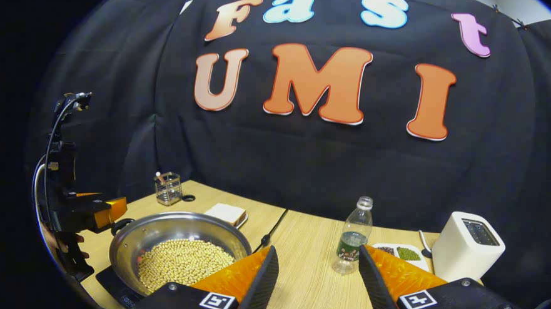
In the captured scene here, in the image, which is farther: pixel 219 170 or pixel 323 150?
pixel 219 170

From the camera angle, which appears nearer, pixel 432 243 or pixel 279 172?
pixel 432 243

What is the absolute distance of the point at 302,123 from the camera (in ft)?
2.199

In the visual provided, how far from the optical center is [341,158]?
648mm

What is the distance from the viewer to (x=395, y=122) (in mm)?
544

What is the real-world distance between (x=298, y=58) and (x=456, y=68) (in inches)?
22.00

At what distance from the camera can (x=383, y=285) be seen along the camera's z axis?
2.71 inches

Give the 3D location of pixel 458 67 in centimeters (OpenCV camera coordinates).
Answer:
(58.4, -35.7, 39.3)

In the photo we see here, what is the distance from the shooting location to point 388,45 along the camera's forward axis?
48.5 cm

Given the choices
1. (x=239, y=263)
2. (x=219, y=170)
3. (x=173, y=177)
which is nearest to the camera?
(x=239, y=263)

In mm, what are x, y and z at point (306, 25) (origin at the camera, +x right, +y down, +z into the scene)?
(79, -529, 576)

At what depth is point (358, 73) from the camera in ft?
1.811

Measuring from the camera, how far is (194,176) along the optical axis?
930mm

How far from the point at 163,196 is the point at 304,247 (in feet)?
1.629

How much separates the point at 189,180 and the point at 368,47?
0.961 m

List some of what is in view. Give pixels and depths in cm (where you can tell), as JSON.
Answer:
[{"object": "black cable", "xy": [266, 241]}, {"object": "pot", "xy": [166, 231], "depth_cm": 34.5}, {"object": "water bottle", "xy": [353, 236]}, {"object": "white box-shaped appliance", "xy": [469, 245], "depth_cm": 21.0}]

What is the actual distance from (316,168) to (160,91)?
2.629 ft

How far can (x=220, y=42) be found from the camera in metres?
0.706
